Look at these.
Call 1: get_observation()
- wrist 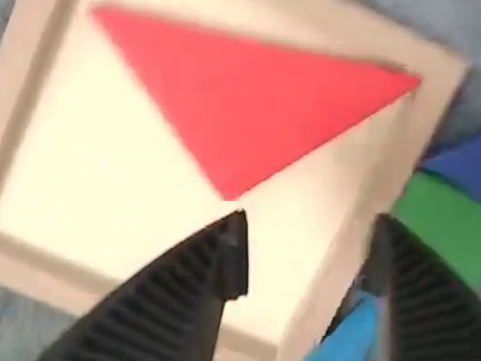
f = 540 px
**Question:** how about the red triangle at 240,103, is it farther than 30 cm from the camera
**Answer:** no

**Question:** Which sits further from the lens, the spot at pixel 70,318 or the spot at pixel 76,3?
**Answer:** the spot at pixel 70,318

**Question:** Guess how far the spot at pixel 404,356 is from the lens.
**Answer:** 8.5 cm

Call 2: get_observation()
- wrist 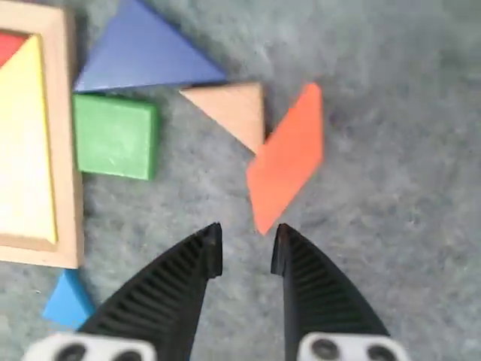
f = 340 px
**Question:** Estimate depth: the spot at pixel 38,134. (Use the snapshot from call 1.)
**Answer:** 17.0 cm

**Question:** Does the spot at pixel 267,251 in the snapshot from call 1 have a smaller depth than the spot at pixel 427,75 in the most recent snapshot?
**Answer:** no

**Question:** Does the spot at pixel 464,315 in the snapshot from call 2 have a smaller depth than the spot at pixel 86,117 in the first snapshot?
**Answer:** no

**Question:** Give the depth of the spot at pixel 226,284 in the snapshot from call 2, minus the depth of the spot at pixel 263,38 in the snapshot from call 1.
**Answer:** 3.4 cm

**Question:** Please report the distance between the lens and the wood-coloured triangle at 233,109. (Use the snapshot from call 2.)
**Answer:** 14.9 cm

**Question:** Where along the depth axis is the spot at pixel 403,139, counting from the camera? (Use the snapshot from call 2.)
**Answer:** 15.9 cm

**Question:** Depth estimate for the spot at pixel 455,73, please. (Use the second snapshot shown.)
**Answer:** 14.7 cm

